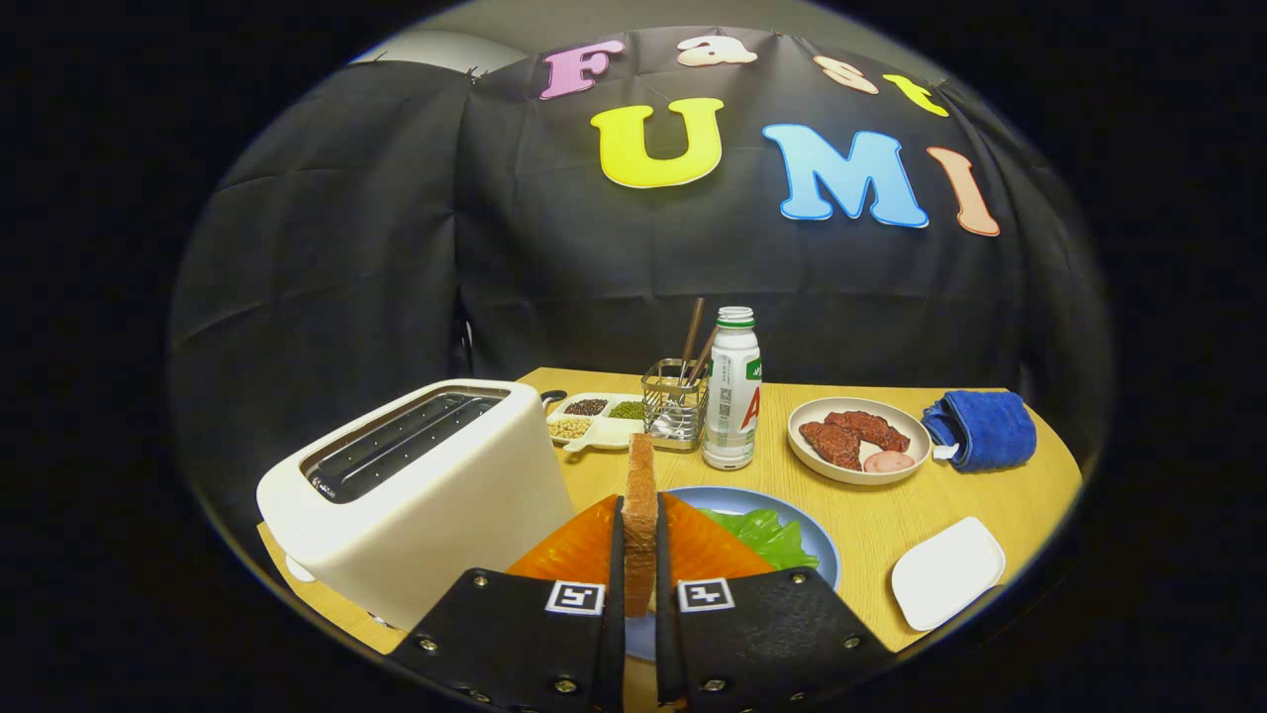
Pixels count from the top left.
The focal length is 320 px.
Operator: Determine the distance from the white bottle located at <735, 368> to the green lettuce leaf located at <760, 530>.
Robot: 17.8 cm
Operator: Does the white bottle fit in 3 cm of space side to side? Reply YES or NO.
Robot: NO
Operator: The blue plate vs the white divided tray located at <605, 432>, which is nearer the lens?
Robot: the blue plate
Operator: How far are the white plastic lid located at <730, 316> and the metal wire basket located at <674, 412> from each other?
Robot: 16.2 cm
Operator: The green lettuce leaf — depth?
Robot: 22.7 cm
